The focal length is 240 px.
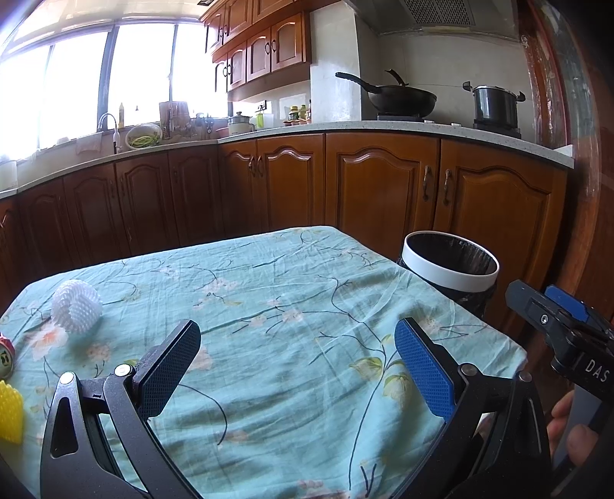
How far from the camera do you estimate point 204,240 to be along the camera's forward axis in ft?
5.172

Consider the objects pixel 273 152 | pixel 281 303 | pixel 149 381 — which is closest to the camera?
pixel 149 381

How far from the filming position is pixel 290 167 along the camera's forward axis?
1037 mm

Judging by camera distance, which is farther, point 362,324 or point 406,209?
point 406,209

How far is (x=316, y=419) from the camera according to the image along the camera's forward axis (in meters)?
0.152

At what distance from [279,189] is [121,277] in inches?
35.37

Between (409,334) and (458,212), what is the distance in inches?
27.57

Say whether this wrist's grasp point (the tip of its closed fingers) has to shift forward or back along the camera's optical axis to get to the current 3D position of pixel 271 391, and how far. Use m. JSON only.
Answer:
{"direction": "forward", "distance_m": 0.048}

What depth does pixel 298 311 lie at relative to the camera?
0.284 meters

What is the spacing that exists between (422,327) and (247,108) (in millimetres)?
2292

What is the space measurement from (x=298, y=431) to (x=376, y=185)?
2.583 feet

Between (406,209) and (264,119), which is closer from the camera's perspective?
(406,209)

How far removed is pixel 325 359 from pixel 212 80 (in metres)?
2.396

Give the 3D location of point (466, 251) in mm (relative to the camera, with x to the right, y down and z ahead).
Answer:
(368, 0, 415)

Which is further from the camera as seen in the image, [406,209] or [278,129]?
[278,129]

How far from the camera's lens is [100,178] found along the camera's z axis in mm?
955

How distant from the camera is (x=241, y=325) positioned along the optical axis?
26.1 cm

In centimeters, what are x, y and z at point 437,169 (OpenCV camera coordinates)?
(43.8, -25.3, 60.3)

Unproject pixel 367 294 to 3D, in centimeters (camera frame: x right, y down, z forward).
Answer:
(9.9, 5.8, 31.2)

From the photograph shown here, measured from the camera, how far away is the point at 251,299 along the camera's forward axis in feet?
1.016

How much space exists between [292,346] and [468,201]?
0.671m

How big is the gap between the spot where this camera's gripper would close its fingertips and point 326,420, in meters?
0.102

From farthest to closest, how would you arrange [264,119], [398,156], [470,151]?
1. [264,119]
2. [398,156]
3. [470,151]

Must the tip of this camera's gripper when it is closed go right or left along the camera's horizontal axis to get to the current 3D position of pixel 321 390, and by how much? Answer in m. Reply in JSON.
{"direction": "right", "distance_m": 0.023}

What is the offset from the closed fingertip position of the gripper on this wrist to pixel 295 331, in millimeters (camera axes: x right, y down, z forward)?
(1, 53, 122)

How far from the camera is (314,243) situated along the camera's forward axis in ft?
1.573

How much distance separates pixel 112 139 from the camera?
3.994 feet
